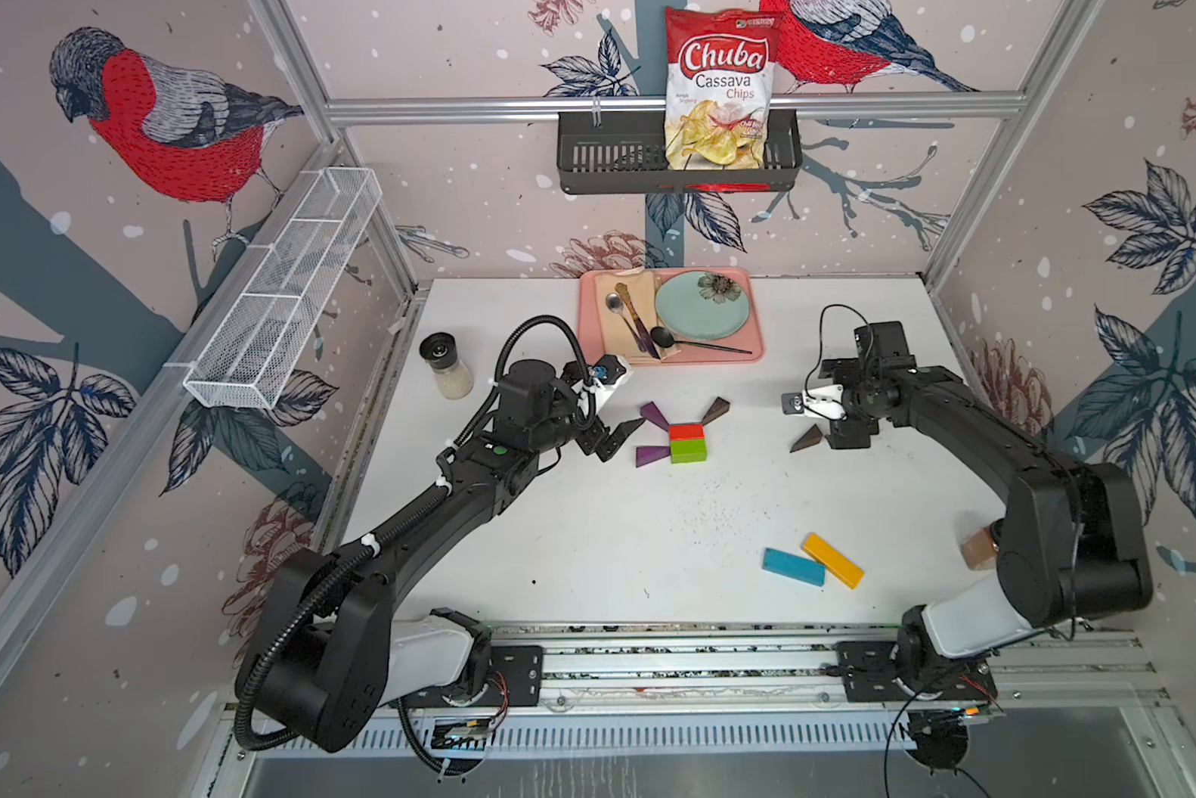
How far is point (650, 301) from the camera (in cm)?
116.9
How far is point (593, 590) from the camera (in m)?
0.822
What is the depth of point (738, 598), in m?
0.824
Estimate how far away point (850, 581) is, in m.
0.819
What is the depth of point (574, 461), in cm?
76.2
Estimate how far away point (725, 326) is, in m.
1.121
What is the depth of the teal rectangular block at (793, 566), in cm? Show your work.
Endpoints: (763, 557), (823, 574)
True size ≈ 9.0 cm
Size in pixels = √((823 - 763)² + (574 - 557)²) = 62 px
Focal length ≈ 550 px
Depth = focal length × true size / size in pixels = 550 × 9.0 / 62 = 79.8 cm
